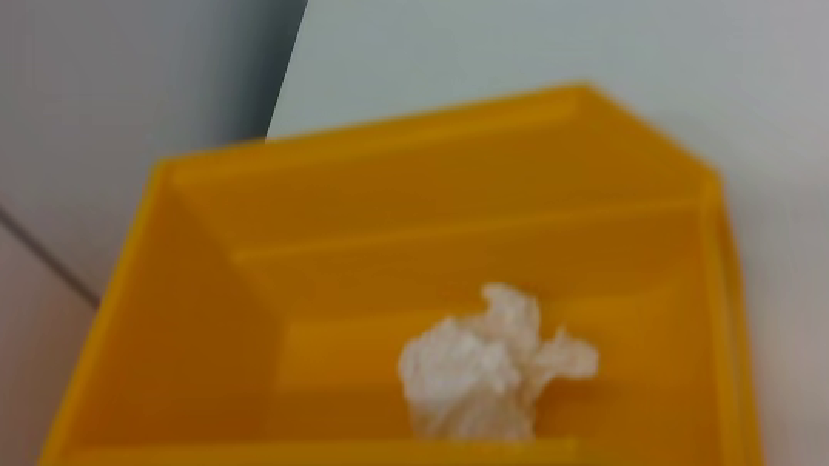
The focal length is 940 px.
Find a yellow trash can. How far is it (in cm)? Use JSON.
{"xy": [201, 314], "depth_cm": 37.6}
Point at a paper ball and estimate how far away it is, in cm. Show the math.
Position in the image: (486, 366)
Edges: (438, 322), (535, 420)
Size in pixels = √((535 − 438)² + (420 − 322)²) = 138 px
Physical size ≈ 5.1 cm
Depth = focal length × physical size ÷ size in pixels = 940 × 5.1 ÷ 138 = 34.7 cm
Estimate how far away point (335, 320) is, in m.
0.432
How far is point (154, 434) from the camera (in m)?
0.340
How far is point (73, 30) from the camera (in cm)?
44.7
